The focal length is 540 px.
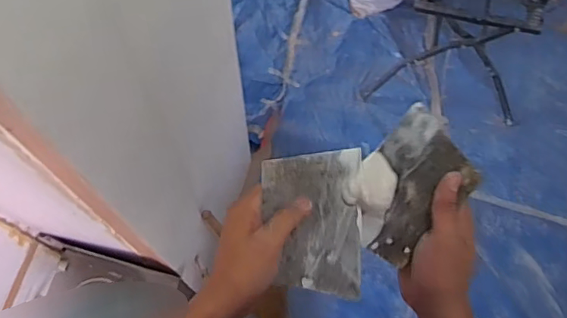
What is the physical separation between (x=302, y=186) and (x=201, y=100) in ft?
2.458

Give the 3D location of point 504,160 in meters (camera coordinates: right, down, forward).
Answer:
(0.917, 0.008, 2.226)

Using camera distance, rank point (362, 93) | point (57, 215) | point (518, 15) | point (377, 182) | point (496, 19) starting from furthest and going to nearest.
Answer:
1. point (362, 93)
2. point (518, 15)
3. point (496, 19)
4. point (57, 215)
5. point (377, 182)

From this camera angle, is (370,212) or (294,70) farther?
(294,70)

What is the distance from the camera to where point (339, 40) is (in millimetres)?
2526

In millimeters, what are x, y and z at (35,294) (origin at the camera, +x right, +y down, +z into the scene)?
(-640, 351, 1383)

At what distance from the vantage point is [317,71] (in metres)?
2.442

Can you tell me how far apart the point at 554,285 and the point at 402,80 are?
1.067 metres

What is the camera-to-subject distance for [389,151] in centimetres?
52.4

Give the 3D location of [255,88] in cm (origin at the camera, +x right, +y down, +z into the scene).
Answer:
(-12.5, -31.9, 241.6)

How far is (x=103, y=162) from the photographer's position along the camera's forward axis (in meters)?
0.814

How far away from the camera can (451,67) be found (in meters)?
2.457

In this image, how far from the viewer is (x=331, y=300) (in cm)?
195.5

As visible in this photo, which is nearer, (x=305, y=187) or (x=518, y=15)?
(x=305, y=187)

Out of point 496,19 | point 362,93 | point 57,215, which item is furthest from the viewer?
point 362,93

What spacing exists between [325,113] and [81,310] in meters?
1.330

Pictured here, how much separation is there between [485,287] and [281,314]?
779 millimetres

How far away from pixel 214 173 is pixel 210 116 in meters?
0.180

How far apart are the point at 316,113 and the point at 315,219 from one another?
189.6cm

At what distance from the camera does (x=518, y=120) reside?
240.3 centimetres

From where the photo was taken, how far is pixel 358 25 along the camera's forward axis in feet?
8.671

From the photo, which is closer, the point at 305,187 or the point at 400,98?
the point at 305,187

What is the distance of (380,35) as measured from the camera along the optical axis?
2.534 m
